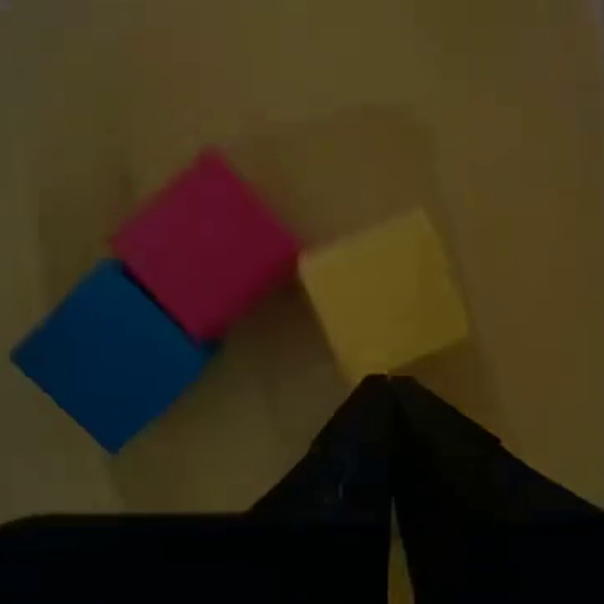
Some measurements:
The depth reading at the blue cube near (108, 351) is 12 centimeters.
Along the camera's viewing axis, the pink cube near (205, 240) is 12 centimeters out.
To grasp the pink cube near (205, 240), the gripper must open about 3 centimeters.
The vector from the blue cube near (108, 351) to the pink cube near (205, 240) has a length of 3 centimeters.
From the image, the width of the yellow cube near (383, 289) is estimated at 3 centimeters.
